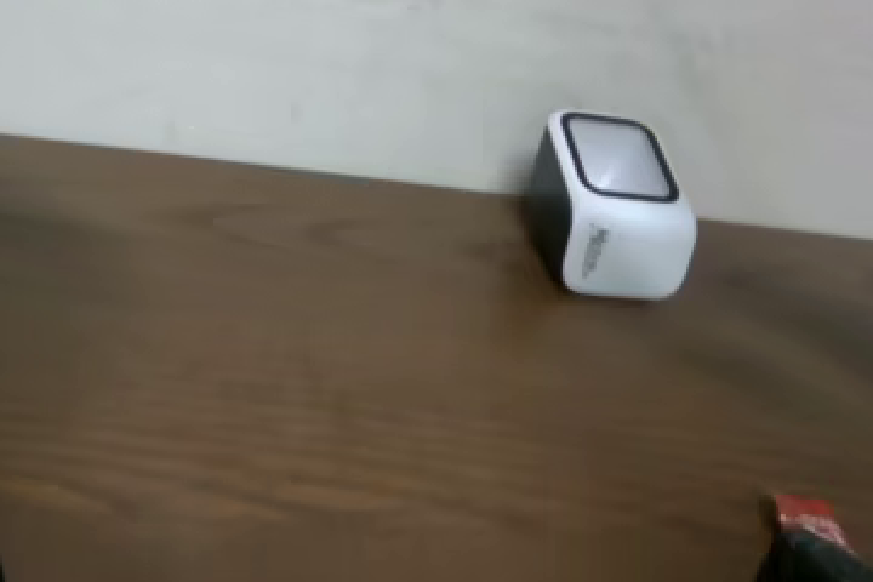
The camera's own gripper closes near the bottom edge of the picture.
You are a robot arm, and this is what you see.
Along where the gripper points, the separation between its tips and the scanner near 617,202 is 404 millimeters.
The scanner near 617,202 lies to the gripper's right.
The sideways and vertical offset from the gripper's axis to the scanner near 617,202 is 153 millimeters to the right and 96 millimeters down.
